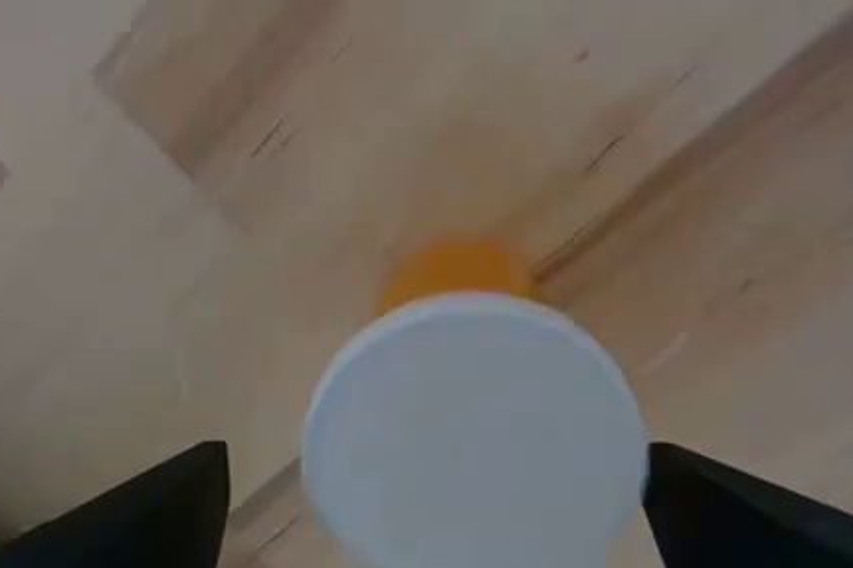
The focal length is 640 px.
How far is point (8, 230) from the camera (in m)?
0.149
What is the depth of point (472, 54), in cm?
12.9
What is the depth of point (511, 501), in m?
0.086
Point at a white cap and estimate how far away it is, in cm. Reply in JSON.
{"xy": [477, 438], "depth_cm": 8.3}
